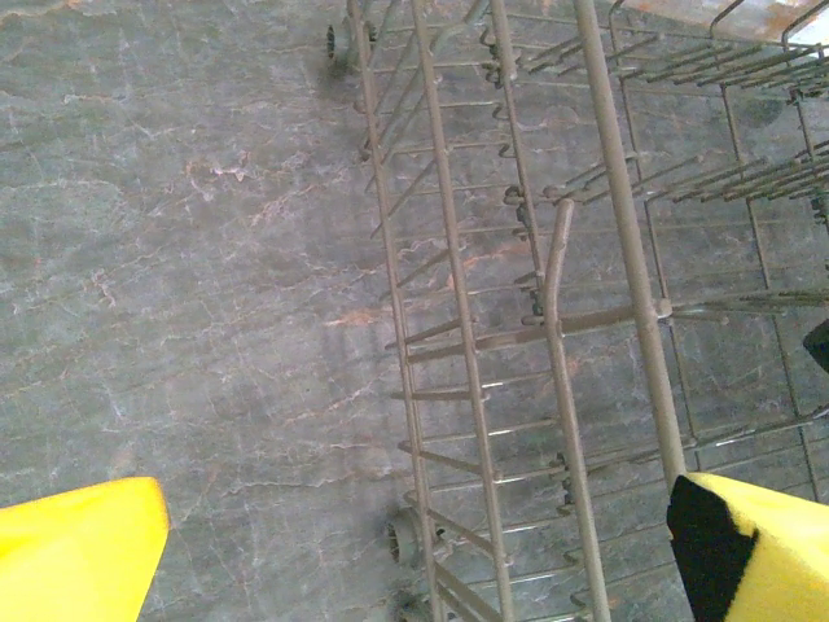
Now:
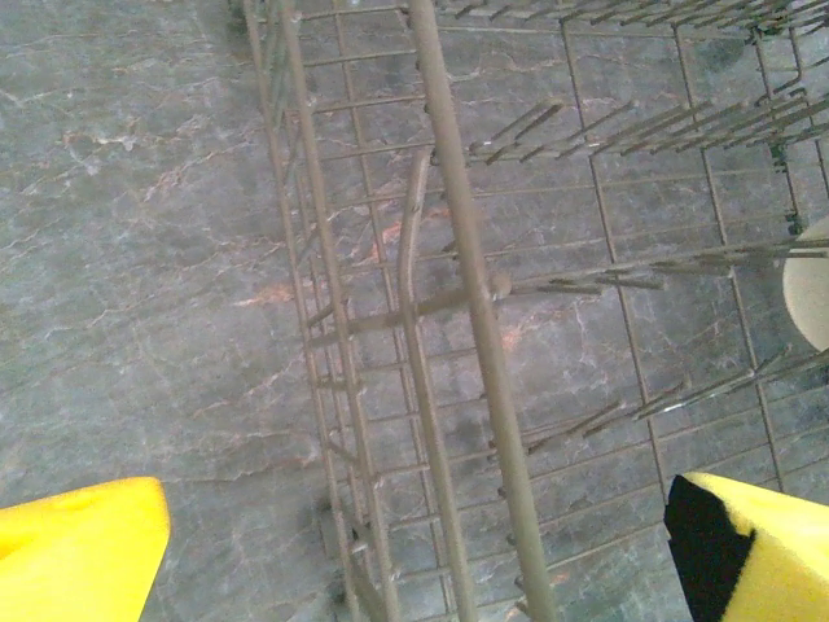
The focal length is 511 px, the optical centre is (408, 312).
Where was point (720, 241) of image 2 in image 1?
[765, 287]
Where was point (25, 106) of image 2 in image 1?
[156, 139]
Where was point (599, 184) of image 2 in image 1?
[652, 229]
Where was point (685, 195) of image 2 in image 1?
[731, 243]
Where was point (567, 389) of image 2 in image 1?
[620, 420]
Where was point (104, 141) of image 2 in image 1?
[219, 172]
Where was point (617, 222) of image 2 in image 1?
[668, 265]
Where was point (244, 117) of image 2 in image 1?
[339, 155]
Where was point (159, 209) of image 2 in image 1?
[263, 234]
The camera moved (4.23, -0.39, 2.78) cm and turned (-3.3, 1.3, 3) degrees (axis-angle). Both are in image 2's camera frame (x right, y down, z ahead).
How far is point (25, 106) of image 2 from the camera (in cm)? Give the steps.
Same point in image 1: (156, 139)
Lens distortion: small
Corrected for the turn = (156, 139) rotated by (3.3, -1.3, -3) degrees = (126, 118)
Disparity in x = 126 - 25 = 101 px
Pixels from centre = 126 - 408 = -282 px
Depth = (focal length * move right - pixels from centre * move ahead) / disparity = (511 * 4.23 - (-282) * 2.78) / 101 = (2161.53 - (-783.96)) / 101 = 2945.49 / 101 = 29.2 cm
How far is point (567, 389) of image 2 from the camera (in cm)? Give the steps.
Same point in image 1: (620, 420)
Lens distortion: small
Corrected for the turn = (620, 420) rotated by (3.3, -1.3, -3) degrees = (609, 378)
Disparity in x = 609 - 567 = 42 px
Pixels from centre = 609 - 408 = 201 px
Depth = (focal length * move right - pixels from centre * move ahead) / disparity = (511 * 4.23 - 201 * 2.78) / 42 = (2161.53 - 558.78) / 42 = 1602.75 / 42 = 38.2 cm
